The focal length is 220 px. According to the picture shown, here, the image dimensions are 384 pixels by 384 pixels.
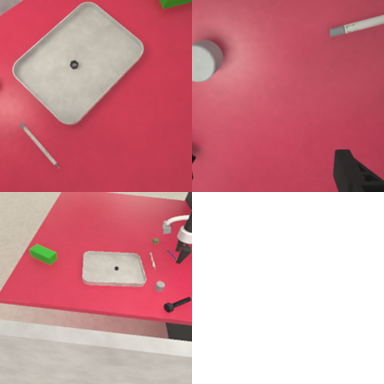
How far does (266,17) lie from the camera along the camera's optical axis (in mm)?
217

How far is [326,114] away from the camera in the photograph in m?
0.259

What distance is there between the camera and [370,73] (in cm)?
24.2

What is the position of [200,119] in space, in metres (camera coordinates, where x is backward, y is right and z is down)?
(-0.256, -0.102, 0.028)

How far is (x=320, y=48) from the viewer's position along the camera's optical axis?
0.755 feet

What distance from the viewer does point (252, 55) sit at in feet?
0.756

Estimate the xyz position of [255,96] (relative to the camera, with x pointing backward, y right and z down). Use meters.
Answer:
(-0.248, -0.037, 0.000)

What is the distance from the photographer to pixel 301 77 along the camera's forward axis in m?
0.241

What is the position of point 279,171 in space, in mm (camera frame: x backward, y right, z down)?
(-288, -11, 99)

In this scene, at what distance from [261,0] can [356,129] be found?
0.177 meters

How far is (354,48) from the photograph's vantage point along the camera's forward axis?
0.232 metres

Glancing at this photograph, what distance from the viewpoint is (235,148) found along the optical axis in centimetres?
27.3

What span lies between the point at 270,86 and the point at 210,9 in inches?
3.79

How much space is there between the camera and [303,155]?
0.919ft

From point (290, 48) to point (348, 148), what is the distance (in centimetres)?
14.2
